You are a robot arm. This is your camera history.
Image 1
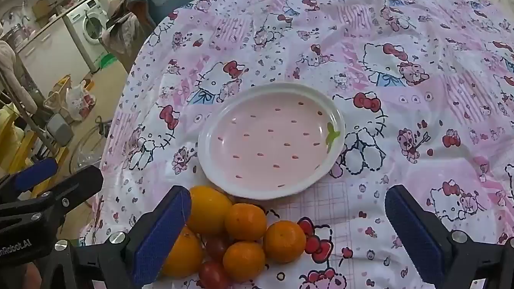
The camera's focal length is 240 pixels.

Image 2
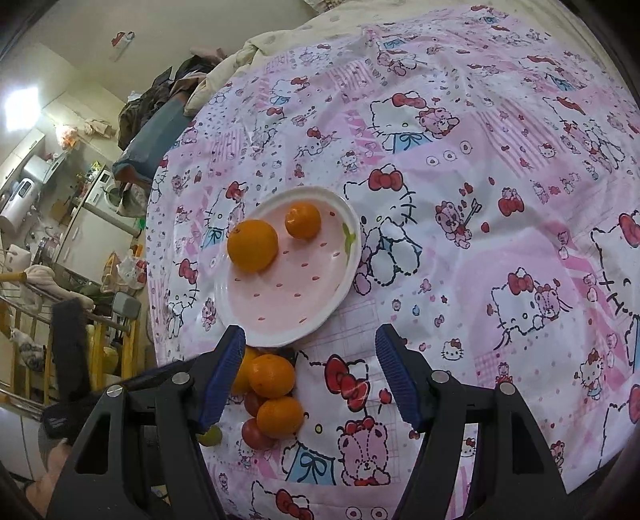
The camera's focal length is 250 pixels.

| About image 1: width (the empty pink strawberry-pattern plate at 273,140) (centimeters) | 20 |
